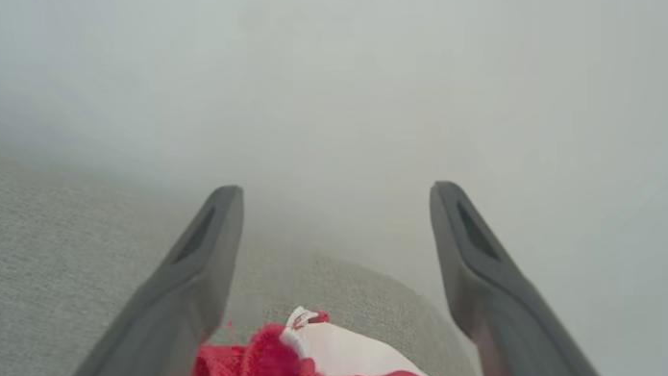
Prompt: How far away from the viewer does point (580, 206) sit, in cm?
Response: About 44.9 centimetres from the camera.

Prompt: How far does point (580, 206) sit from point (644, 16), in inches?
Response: ~7.1 inches

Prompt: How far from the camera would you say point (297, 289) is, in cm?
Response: Estimated at 32.5 centimetres.

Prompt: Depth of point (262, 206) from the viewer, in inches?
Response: 18.4 inches.

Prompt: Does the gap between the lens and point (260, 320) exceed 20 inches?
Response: Nope.

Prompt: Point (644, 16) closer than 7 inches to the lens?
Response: Nope.

